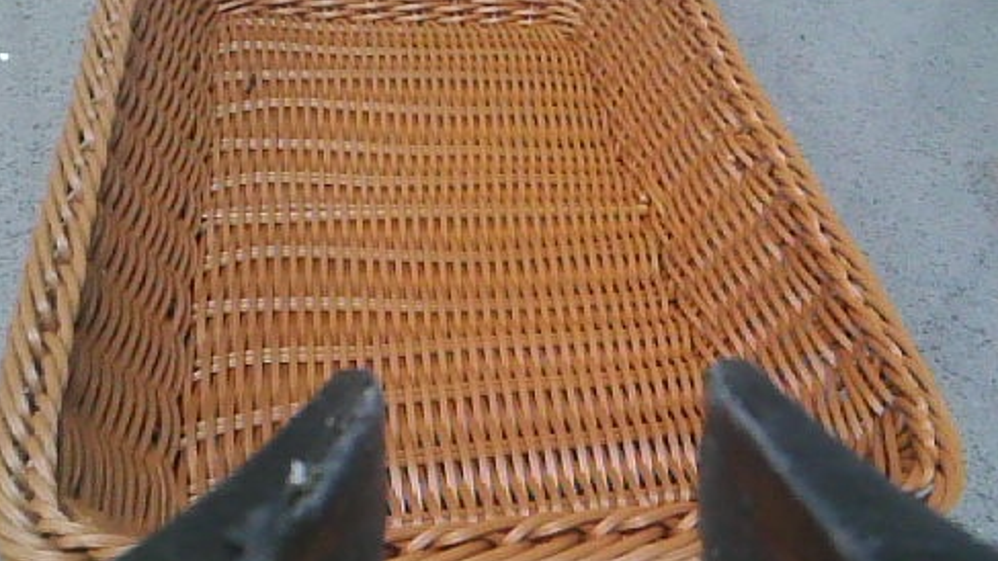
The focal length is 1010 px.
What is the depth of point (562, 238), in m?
0.38
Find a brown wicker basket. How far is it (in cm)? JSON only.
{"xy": [443, 136], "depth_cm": 41.6}
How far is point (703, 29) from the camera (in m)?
0.41
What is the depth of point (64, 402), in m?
0.24
